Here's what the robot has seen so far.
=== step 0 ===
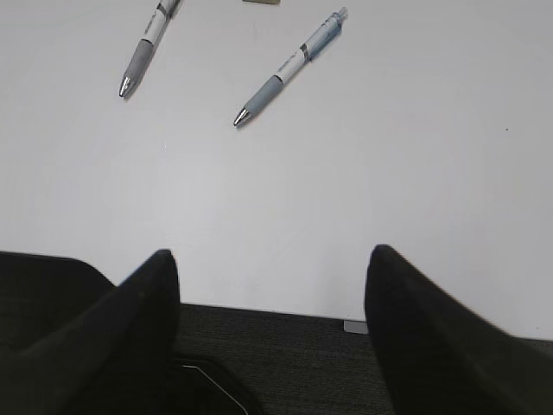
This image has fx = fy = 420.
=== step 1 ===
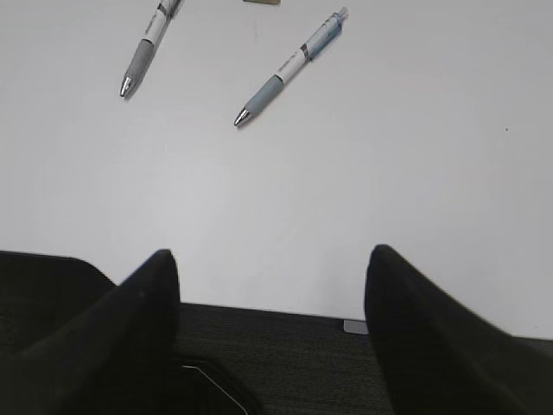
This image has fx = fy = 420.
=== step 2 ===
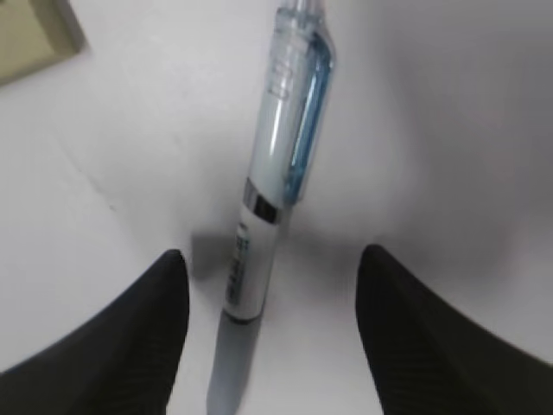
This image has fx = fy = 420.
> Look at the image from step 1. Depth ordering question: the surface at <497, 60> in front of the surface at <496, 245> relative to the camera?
nope
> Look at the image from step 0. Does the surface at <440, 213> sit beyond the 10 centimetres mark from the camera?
yep
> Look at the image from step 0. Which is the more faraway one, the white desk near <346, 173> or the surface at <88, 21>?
surface at <88, 21>
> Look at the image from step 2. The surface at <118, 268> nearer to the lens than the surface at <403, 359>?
nope
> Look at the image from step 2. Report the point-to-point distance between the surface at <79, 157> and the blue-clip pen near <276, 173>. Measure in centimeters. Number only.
5.6
